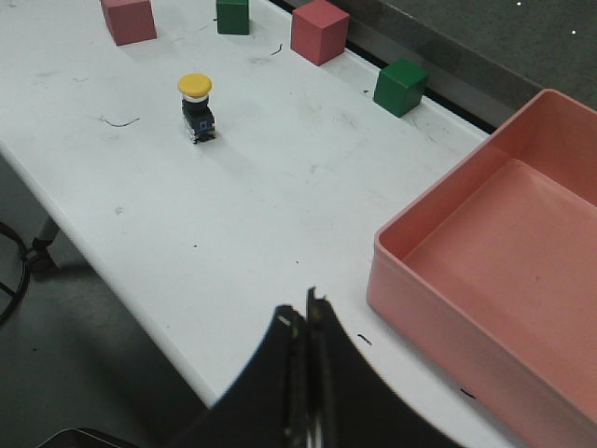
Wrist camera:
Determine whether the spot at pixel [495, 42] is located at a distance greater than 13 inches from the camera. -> Yes.
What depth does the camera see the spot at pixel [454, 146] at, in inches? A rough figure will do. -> Looks like 23 inches.
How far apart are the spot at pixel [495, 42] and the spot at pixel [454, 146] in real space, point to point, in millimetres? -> Around 135 millimetres, point to point.
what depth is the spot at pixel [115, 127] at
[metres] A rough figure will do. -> 0.57 metres from the camera.
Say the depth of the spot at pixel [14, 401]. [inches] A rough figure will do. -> Its depth is about 42 inches.
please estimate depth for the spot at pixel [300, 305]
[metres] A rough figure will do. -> 0.45 metres, roughly.
